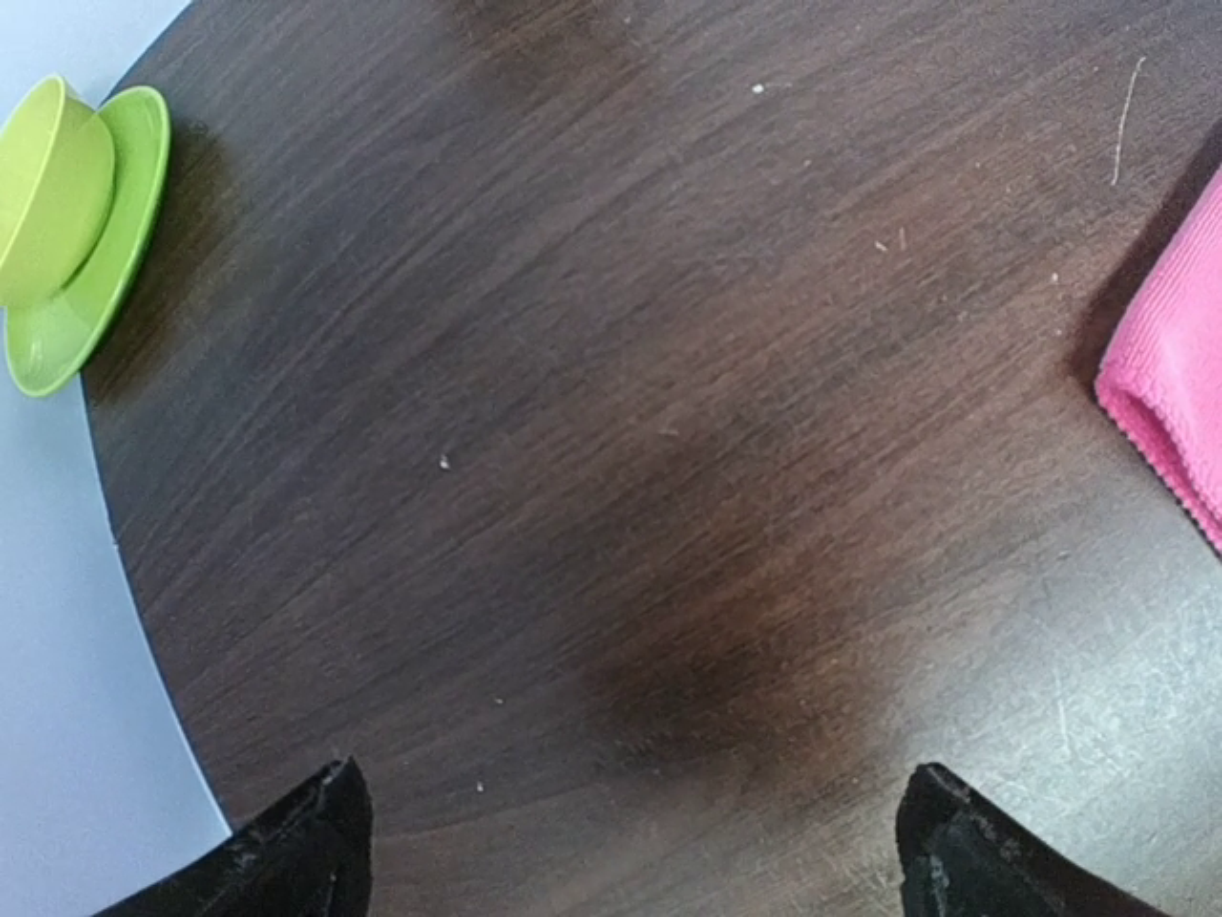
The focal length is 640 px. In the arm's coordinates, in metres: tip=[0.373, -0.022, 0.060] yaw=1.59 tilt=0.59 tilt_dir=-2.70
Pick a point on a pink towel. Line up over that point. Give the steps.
Pink towel: pixel (1159, 377)
Spot straight below the gripper: (690, 729)
Error right in the picture: about 0.111 m
Error up in the picture: about 0.078 m
Picture right, in the arm's axes = (cos(yaw), sin(yaw)) = (cos(1.59), sin(1.59)) = (-0.019, 1.000)
Picture up, in the arm's axes = (-sin(yaw), cos(yaw)) = (-1.000, -0.019)
Move = error right * picture right + error up * picture up = 0.111 * (-0.019, 1.000) + 0.078 * (-1.000, -0.019) = (-0.080, 0.110) m
New position = tip + move = (0.373, -0.022) + (-0.080, 0.110) = (0.293, 0.088) m
Distance to move = sqrt((-0.080)^2 + 0.110^2) = 0.136 m
Lined up to begin with (within 0.02 m)? 0.136 >= 0.02, so no
